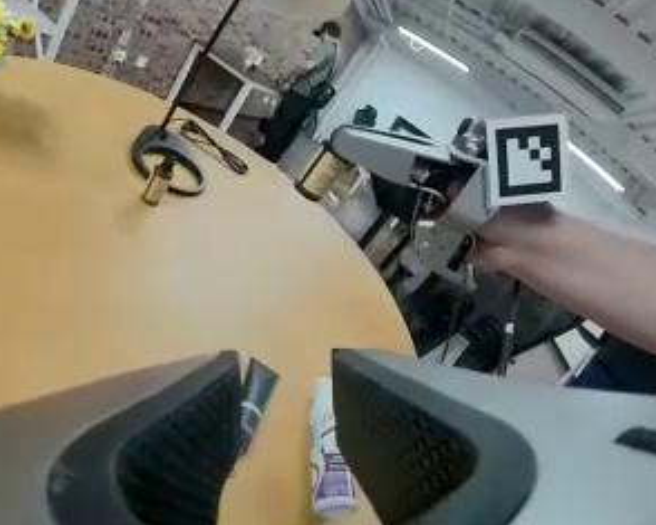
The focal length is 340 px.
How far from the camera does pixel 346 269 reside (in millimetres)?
734

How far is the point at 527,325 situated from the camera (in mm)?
1097

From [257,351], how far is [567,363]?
5858 millimetres

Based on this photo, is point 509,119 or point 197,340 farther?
point 197,340

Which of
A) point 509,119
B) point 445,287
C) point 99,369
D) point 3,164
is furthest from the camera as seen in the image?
point 445,287

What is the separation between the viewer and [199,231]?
488mm

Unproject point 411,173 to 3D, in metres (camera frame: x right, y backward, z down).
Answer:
(0.069, -0.265, -0.070)

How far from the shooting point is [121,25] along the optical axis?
177.4 centimetres

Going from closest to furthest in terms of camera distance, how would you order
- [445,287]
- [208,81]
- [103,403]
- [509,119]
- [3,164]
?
1. [103,403]
2. [509,119]
3. [3,164]
4. [445,287]
5. [208,81]

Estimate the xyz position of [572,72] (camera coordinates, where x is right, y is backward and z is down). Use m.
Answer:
(2.768, -2.947, -1.875)

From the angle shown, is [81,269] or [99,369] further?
[81,269]

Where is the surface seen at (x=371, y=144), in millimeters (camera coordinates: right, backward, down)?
(37, -263, -95)

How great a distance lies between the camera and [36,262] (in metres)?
0.263

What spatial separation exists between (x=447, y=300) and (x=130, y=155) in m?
1.099

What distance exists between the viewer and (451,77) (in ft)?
15.938

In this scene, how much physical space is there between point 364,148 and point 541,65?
14.000 feet

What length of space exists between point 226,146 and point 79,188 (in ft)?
1.692

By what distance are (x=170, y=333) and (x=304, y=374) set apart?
171mm

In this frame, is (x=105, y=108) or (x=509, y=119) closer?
(x=509, y=119)

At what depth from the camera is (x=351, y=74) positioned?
206.75 inches

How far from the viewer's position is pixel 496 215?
268mm

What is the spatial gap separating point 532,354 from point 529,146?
4.989 meters

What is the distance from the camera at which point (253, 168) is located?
83.5 cm
